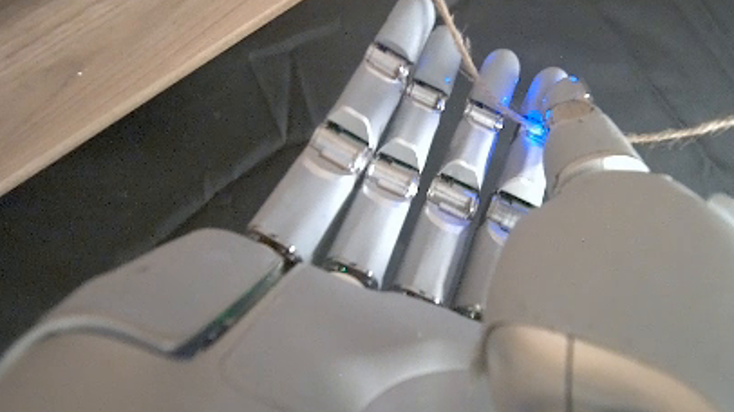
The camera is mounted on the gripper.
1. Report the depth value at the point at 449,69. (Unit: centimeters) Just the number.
12.8
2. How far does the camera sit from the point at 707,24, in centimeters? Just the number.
36.5
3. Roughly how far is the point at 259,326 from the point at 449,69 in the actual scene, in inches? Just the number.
3.7
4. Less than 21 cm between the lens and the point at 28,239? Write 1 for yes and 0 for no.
0
